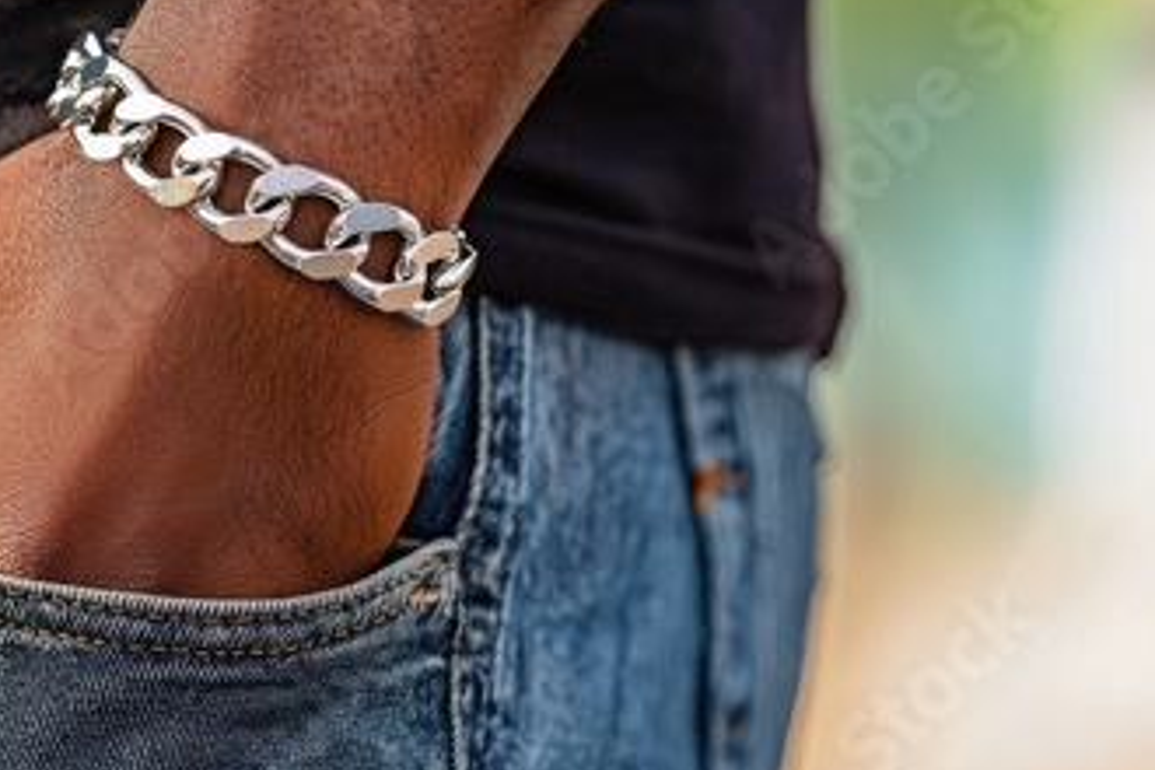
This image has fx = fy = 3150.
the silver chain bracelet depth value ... 48.7 cm
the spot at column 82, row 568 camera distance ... 49.3 cm
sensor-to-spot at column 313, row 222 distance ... 49.0 cm
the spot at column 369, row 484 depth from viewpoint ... 49.8 cm
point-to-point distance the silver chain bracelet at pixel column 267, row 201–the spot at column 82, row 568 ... 6.5 cm
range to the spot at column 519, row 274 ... 53.8 cm
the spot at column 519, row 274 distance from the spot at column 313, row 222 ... 6.1 cm
